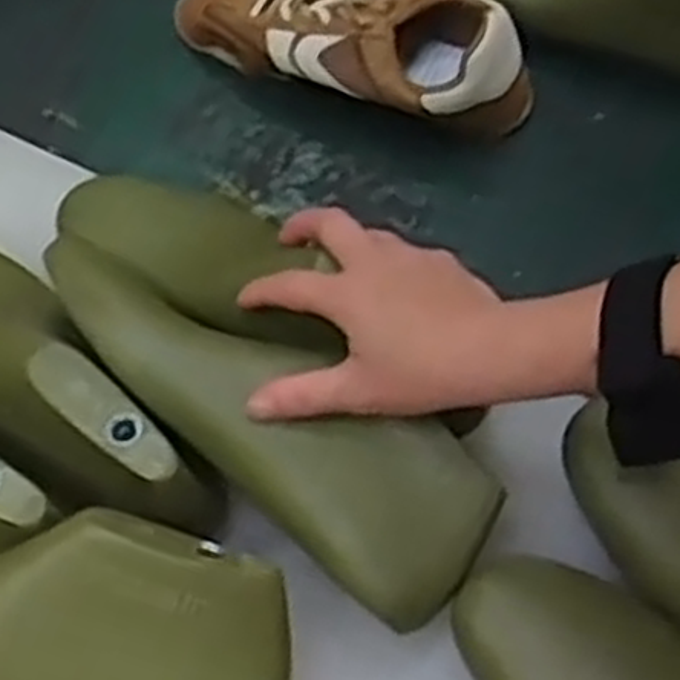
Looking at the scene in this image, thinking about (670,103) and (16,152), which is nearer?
(16,152)

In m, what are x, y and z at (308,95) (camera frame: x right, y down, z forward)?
(-0.021, -0.165, 0.782)

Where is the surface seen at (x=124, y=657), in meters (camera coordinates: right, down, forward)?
(-0.088, 0.130, 0.494)

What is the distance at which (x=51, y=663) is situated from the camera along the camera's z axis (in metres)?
0.491

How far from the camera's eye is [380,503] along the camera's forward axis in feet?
1.744

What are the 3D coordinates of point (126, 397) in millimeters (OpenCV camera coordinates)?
(-97, 26, 541)

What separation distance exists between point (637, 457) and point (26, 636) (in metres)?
0.272

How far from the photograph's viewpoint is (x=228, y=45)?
0.800 m

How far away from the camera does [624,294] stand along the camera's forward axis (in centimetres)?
47.9

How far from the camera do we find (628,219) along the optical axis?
0.752 metres

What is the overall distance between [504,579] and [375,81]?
34.5 cm

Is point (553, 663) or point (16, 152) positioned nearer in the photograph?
point (553, 663)

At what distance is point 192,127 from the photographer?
79.8 cm

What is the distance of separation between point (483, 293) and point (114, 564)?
19.7cm

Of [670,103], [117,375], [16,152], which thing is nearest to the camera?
[117,375]

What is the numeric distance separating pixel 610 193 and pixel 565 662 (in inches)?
13.85

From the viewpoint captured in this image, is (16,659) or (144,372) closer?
(16,659)

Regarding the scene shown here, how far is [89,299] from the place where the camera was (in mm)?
557

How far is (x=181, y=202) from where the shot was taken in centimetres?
65.2

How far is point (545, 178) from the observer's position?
771 millimetres

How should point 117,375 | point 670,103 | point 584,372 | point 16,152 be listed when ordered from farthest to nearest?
1. point 670,103
2. point 16,152
3. point 117,375
4. point 584,372

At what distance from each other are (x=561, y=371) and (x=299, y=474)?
13.1cm

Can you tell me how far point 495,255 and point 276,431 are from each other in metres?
0.254
